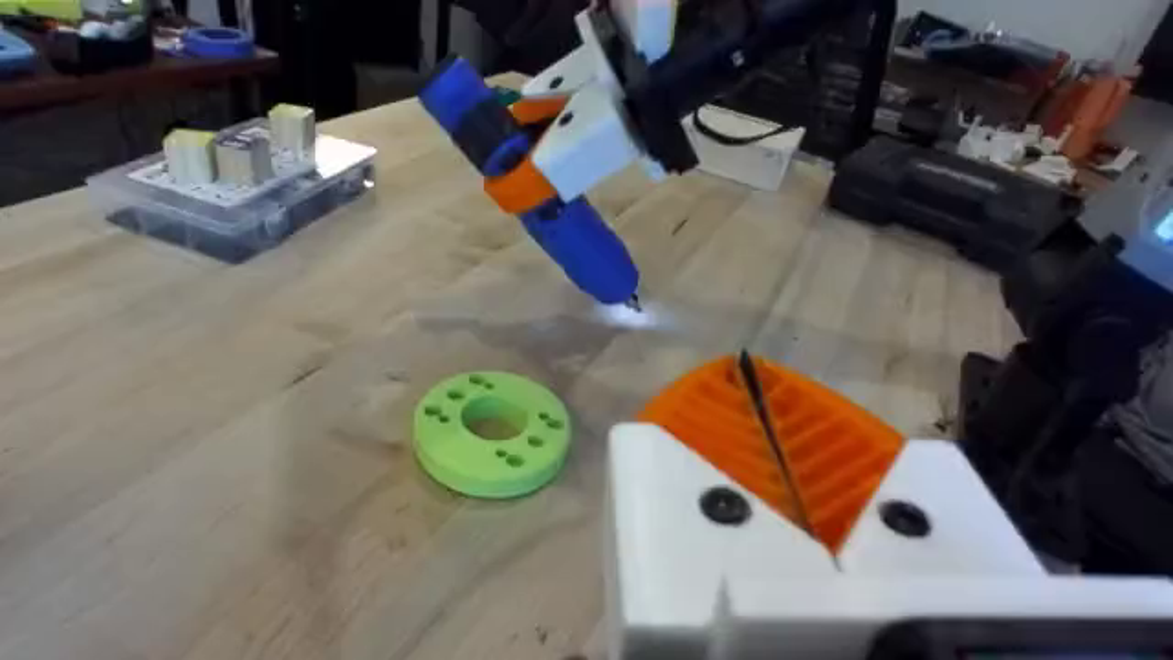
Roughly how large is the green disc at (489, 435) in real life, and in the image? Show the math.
Physical size ≈ 8.3 cm
Edges: (415, 435), (569, 435)
Apparent size = 569 − 415 = 154 px
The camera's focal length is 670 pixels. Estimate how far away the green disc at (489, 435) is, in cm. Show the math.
Depth = focal length × physical size ÷ apparent size = 670 × 8.3 ÷ 154 = 36.1 cm
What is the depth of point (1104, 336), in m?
0.34
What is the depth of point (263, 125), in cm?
57.7
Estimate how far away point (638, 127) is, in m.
0.37
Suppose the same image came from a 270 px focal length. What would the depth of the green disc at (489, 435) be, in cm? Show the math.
Depth = focal length × physical size ÷ apparent size = 270 × 8.3 ÷ 154 = 14.6 cm
